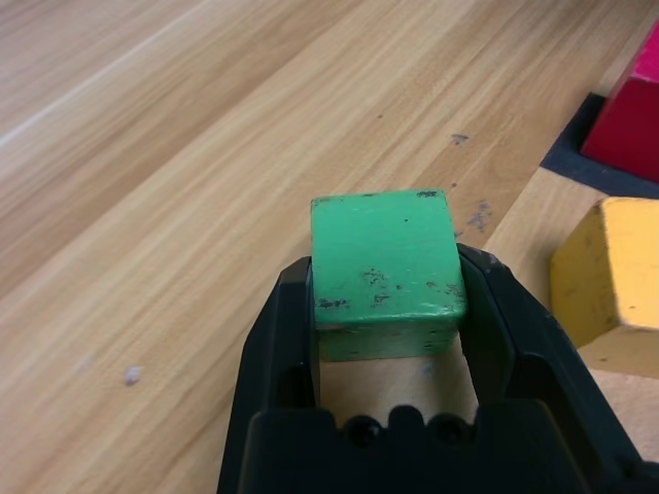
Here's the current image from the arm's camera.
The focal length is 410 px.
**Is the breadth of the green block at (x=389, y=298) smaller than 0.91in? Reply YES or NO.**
NO

